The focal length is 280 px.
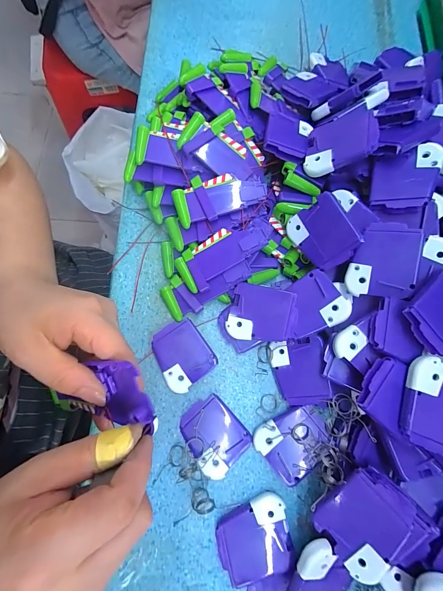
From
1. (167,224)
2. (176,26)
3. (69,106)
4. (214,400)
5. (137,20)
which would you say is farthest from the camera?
(69,106)

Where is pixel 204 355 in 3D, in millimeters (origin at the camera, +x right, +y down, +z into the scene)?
(-17, 59, 273)

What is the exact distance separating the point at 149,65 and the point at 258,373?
41.5cm

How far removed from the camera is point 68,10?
1.878 ft

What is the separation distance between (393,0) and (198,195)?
44.0 cm

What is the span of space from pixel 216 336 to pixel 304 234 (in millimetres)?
131

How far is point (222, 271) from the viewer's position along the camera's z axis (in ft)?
0.89

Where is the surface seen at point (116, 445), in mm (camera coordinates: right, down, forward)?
(-58, 83, 154)

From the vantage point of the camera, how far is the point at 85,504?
130 millimetres

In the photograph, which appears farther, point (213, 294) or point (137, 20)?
point (137, 20)

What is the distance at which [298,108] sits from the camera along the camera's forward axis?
0.31 meters

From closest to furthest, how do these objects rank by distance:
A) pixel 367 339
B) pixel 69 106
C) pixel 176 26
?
pixel 367 339 → pixel 176 26 → pixel 69 106

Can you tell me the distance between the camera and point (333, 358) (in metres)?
0.24

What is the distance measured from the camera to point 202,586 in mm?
230

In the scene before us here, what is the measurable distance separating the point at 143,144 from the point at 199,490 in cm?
32.8

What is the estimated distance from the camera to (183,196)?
0.902 ft

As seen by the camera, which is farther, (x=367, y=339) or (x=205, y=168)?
(x=205, y=168)

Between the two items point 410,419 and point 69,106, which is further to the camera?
point 69,106

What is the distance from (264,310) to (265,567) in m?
0.21

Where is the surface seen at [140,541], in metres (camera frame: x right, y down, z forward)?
(-0.069, 0.210, 0.237)

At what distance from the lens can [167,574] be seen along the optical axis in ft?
0.75

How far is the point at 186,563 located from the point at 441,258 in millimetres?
328

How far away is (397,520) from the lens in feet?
0.62
